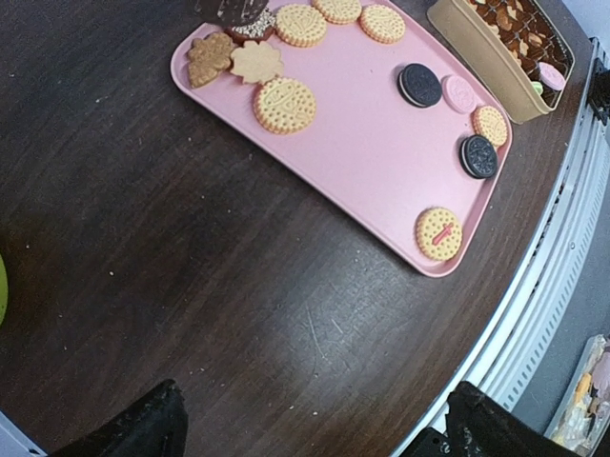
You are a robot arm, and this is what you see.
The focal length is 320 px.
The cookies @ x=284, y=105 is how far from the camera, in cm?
about 23.5 cm

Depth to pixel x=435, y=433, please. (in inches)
about 10.6 in

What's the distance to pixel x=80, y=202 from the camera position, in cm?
about 20.1 cm

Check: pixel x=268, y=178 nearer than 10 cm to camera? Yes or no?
no

